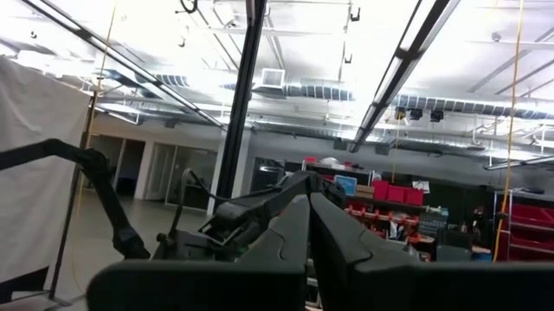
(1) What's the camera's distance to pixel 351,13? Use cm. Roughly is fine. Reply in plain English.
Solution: Pixel 351,13 sits 279 centimetres from the camera.
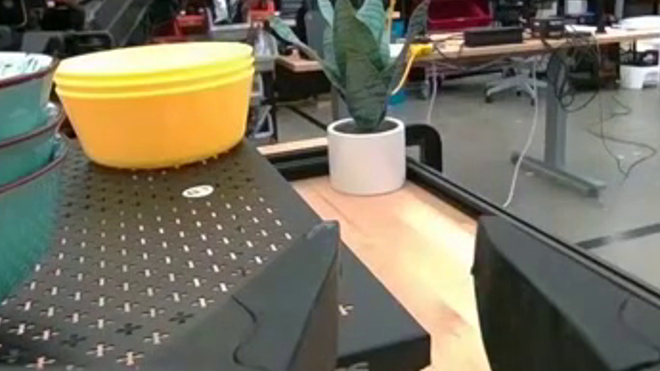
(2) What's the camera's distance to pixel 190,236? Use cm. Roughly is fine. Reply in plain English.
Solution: Pixel 190,236 sits 25 centimetres from the camera.
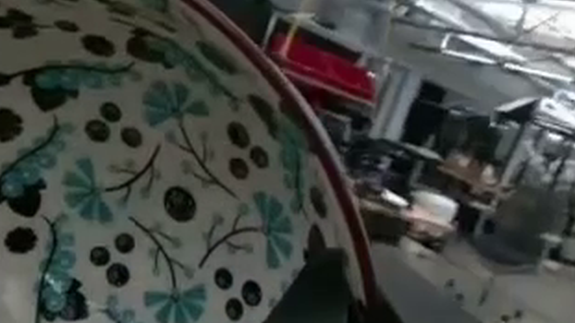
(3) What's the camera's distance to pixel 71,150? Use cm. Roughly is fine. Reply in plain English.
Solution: Pixel 71,150 sits 17 centimetres from the camera.
